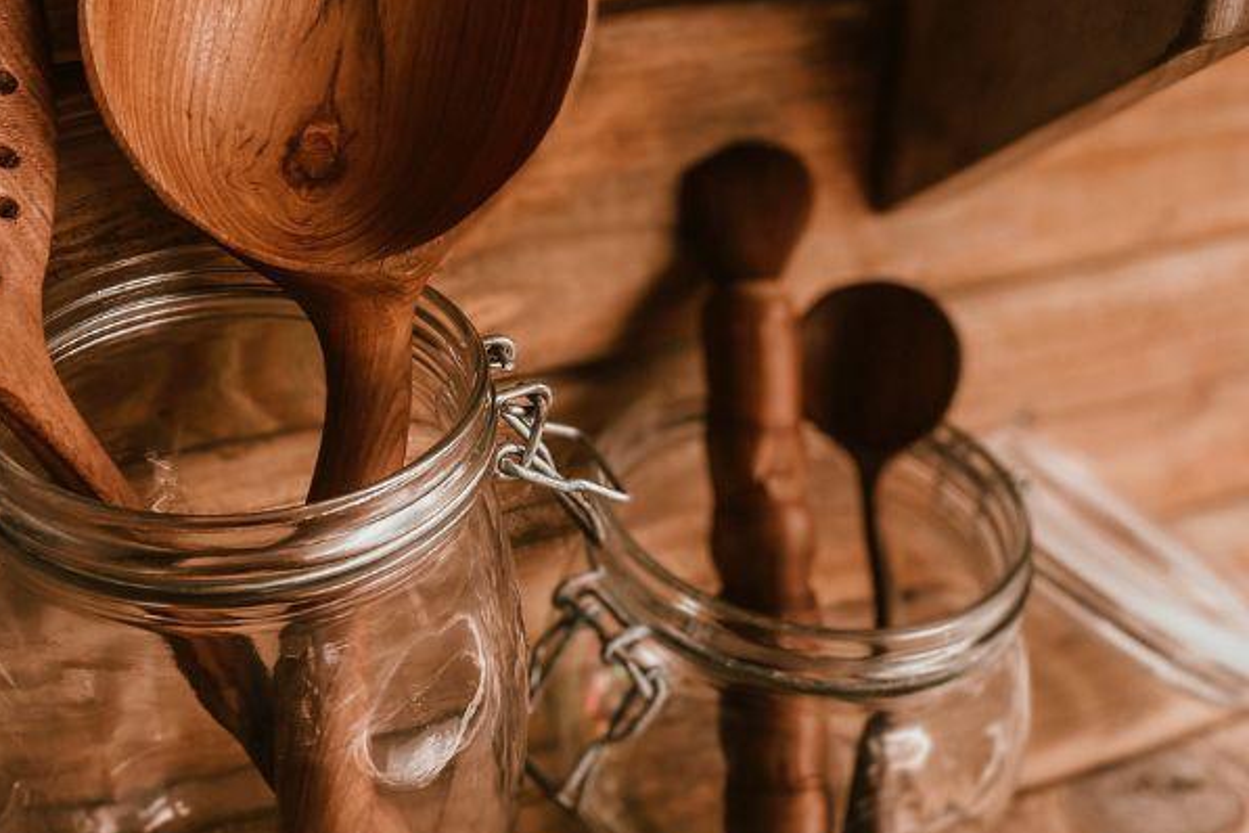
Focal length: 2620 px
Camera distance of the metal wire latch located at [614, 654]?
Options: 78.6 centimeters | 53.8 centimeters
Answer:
53.8 centimeters
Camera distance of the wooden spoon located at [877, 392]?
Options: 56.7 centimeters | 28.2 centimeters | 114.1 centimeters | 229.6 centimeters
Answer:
56.7 centimeters
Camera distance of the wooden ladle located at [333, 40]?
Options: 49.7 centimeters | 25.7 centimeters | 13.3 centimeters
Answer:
49.7 centimeters
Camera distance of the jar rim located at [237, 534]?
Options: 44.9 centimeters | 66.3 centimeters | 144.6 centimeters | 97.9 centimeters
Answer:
44.9 centimeters
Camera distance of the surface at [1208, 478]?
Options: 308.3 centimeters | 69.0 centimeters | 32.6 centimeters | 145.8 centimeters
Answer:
69.0 centimeters
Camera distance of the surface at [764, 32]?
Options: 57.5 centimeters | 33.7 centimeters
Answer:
57.5 centimeters
